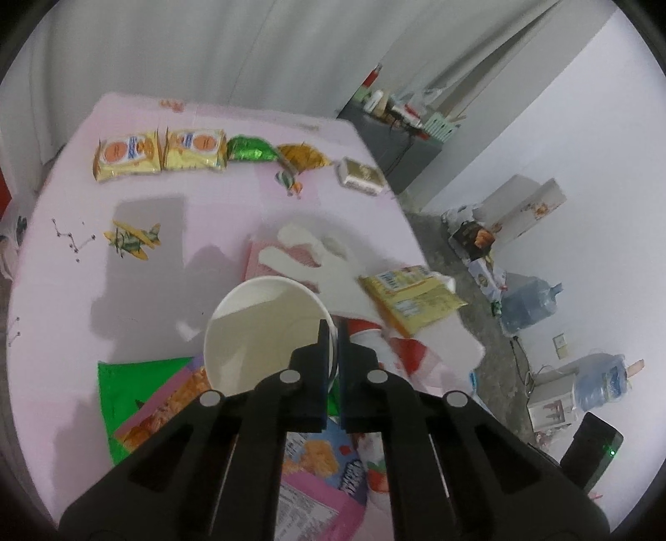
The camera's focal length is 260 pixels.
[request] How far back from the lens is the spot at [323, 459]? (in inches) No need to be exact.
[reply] 6
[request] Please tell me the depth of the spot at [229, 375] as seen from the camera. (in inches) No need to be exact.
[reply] 5
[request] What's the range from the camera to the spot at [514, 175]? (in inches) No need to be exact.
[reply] 55
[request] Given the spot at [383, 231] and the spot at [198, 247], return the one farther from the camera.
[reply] spot at [383, 231]
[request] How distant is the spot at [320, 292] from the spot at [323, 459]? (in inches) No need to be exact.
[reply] 6
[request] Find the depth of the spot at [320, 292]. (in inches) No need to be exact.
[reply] 9
